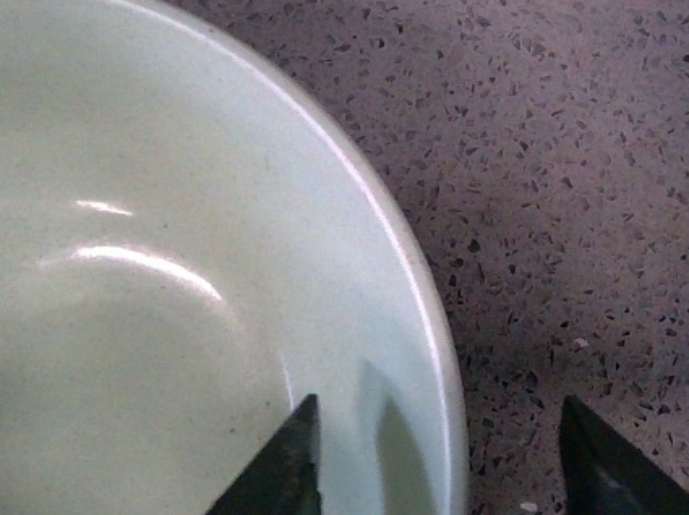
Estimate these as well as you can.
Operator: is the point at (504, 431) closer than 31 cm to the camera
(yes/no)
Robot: Yes.
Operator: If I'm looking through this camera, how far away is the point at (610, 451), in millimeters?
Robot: Around 83 mm.
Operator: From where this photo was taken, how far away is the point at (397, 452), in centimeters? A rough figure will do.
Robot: Around 9 cm.
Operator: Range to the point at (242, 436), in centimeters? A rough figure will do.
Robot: Around 13 cm.
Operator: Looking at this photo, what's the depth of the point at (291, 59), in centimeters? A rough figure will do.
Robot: Around 15 cm.
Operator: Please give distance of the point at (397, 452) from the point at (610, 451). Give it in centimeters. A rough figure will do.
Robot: Around 3 cm.
